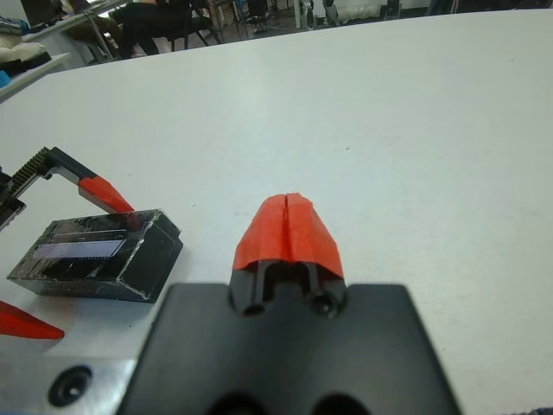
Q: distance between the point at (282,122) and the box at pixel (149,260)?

Approximately 21.0 centimetres.

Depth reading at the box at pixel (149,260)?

Approximately 16.2 centimetres.

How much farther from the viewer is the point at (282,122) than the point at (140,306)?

Approximately 12.8 centimetres.

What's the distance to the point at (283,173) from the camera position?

Approximately 23.4 centimetres.

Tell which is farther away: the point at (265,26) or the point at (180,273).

The point at (265,26).

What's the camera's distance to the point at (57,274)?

Approximately 15.6 centimetres.

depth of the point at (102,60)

Approximately 297.1 centimetres.

